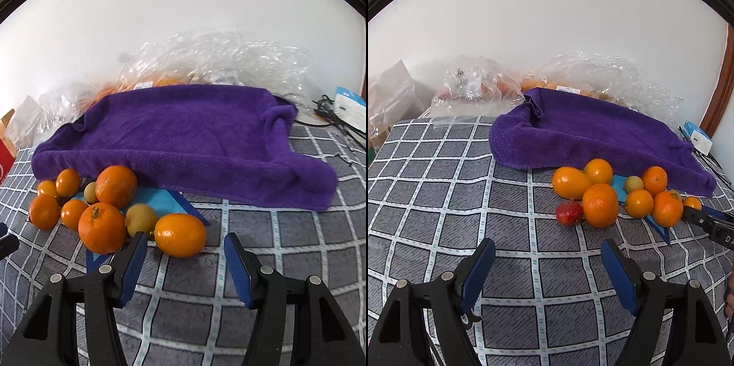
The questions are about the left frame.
Operator: Length of the straight line joining the orange at (179, 235) and the surface at (300, 112)?
A: 15.1 cm B: 31.0 cm C: 7.3 cm D: 63.8 cm
Robot: B
Operator: Which one is closer up, the surface at (235, 257) or the surface at (156, 270)?
A: the surface at (156, 270) B: the surface at (235, 257)
Robot: B
Operator: Is the orange at (179, 235) nearer than 20 cm to the camera or not?
A: Yes B: No
Robot: A
Operator: I need to know which of the surface at (255, 60) and the surface at (183, 289) is farther from the camera.
A: the surface at (183, 289) B: the surface at (255, 60)
Robot: B
